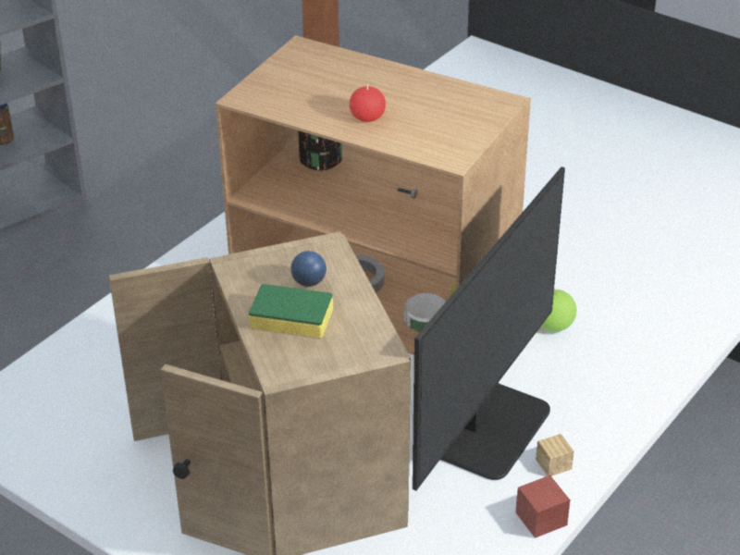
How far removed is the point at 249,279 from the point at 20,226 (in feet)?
6.656

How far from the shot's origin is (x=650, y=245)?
2.993 meters

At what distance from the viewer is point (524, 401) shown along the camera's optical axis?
2.615 m

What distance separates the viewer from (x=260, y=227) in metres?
2.900

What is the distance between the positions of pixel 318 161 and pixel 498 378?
57.9 cm

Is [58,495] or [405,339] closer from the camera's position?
[58,495]

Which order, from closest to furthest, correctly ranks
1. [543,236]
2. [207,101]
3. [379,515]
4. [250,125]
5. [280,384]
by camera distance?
[280,384] < [379,515] < [543,236] < [250,125] < [207,101]

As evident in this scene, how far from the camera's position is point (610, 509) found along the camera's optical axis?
3311mm

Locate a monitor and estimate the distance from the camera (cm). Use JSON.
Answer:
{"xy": [485, 349], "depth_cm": 242.7}

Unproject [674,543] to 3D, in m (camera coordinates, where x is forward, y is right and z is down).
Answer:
(3.230, 0.676, 0.590)

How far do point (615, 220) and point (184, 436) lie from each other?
1.209 meters

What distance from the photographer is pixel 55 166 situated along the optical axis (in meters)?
4.364

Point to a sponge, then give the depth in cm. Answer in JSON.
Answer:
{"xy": [290, 310], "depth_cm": 221.7}

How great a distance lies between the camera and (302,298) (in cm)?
224.0

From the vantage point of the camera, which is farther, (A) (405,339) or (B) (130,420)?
(A) (405,339)

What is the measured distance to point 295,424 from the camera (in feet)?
7.123

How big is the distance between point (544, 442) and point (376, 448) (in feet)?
1.199

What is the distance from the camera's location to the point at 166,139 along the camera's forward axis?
14.878 ft

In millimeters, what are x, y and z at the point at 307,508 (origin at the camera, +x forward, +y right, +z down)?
(2290, -98, 363)
